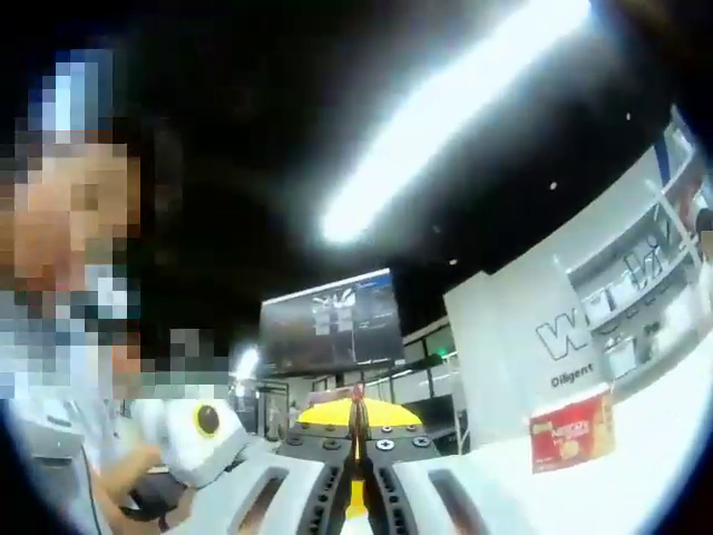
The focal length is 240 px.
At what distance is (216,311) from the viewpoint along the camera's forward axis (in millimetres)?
3245

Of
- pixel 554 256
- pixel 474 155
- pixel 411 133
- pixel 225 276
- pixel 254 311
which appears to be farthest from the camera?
pixel 254 311

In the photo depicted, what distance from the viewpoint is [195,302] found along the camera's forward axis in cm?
302.2

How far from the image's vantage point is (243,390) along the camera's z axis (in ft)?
15.383

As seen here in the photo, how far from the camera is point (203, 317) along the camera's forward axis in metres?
3.329

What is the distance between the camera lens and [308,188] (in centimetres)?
183.5

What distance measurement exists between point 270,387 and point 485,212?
5.644 metres

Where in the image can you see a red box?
[572,430]

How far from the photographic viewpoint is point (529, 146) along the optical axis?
1370 millimetres

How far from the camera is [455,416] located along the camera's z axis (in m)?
2.190

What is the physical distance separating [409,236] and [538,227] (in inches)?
63.63

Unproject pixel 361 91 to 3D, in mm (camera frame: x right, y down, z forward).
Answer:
(16, -1343, 1178)

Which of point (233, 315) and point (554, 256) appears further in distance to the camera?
point (233, 315)

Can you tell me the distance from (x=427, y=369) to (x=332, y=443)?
13.939 ft

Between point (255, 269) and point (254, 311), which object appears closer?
point (255, 269)

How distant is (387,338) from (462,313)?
2.483 meters

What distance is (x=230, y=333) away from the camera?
381.4 centimetres

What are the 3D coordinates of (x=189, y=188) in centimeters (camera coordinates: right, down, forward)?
(-158.7, -94.6, 163.6)
